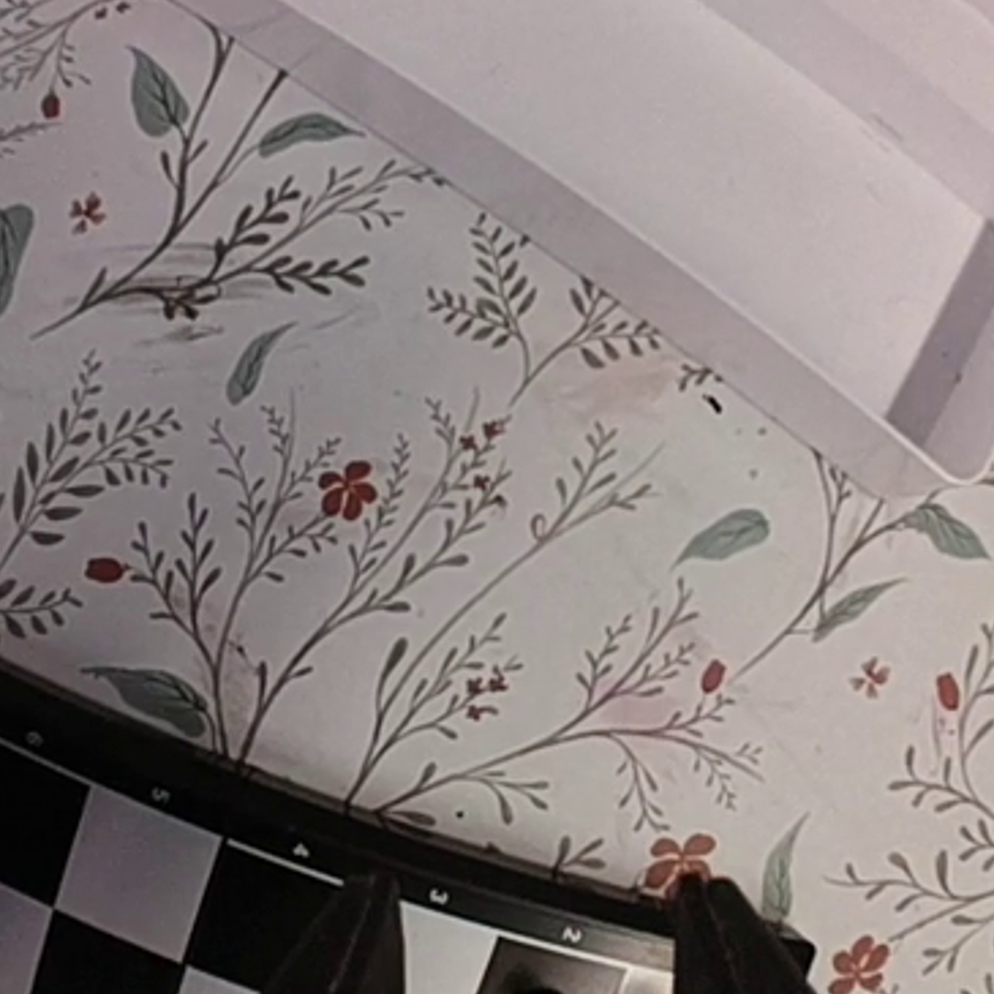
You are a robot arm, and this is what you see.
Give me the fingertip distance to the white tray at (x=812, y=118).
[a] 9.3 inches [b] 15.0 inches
[a] 9.3 inches
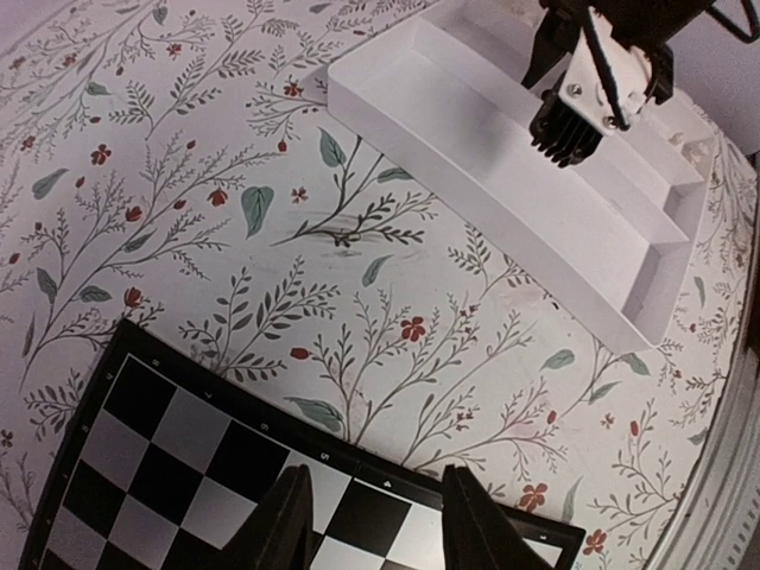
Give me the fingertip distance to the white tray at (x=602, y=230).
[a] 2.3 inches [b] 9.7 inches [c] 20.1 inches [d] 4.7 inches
[b] 9.7 inches
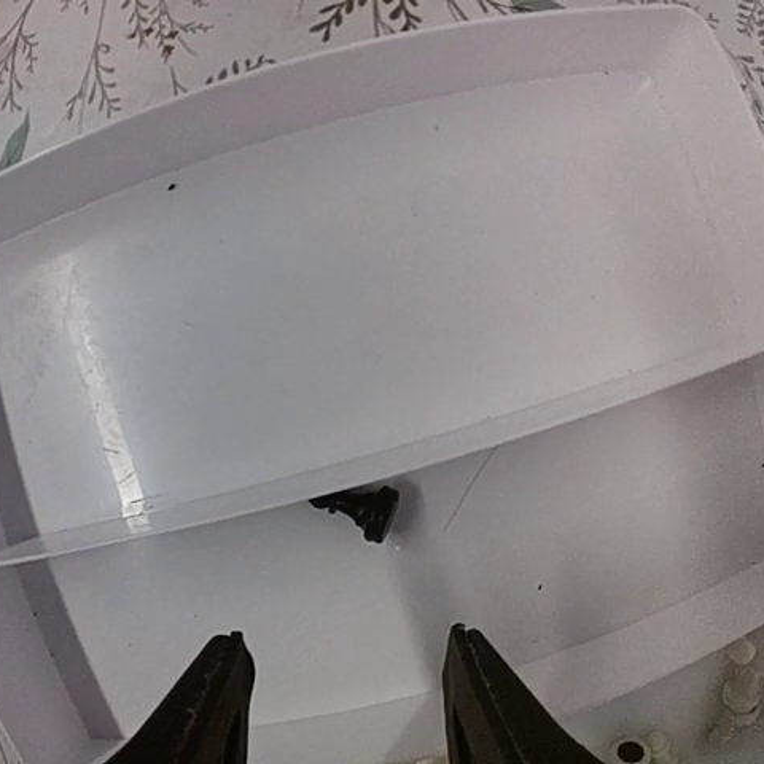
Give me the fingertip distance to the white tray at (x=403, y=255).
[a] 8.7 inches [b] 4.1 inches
[b] 4.1 inches
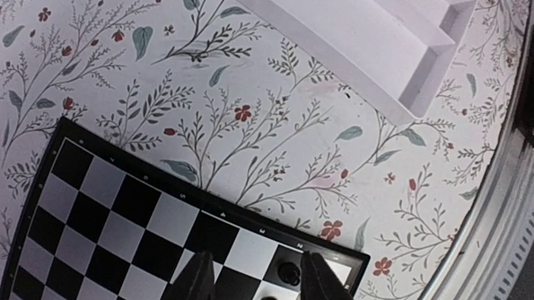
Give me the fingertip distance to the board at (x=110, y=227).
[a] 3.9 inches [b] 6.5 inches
[b] 6.5 inches
